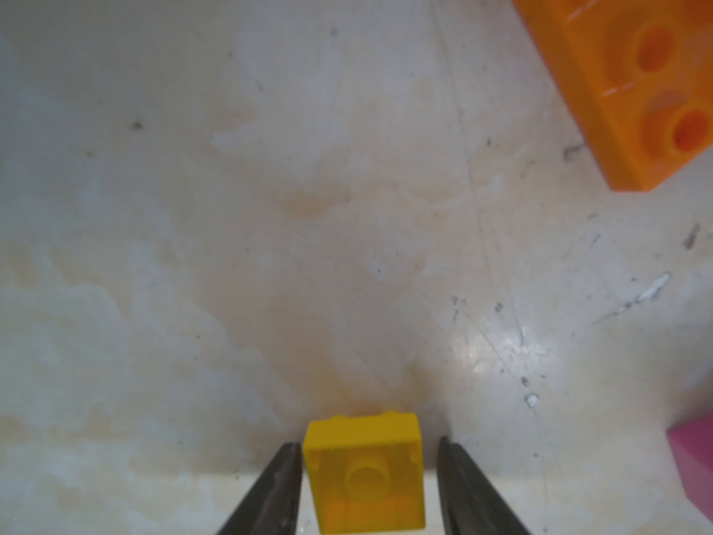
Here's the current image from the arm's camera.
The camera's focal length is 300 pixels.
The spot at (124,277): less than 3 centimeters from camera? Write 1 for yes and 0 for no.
0

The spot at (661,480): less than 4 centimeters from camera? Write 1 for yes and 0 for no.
0

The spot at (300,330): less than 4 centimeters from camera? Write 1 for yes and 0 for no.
0

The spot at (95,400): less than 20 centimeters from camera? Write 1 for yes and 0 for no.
1

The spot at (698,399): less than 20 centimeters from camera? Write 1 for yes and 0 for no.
1

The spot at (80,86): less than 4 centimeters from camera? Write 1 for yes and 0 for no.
0

